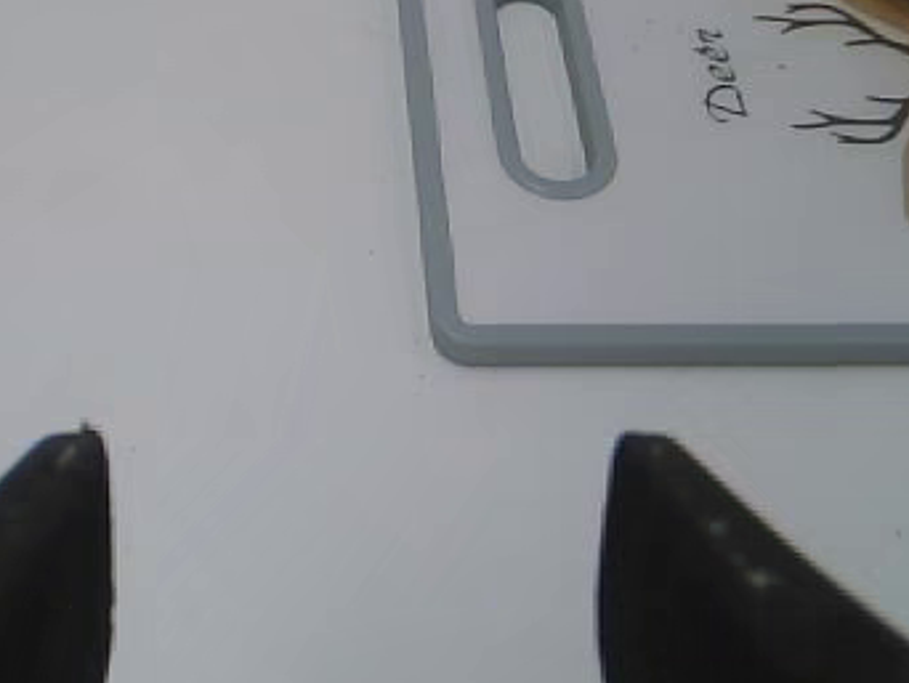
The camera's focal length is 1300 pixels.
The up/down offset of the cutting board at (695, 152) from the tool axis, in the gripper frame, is 72 mm down.
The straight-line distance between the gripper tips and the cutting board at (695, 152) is 347 mm.
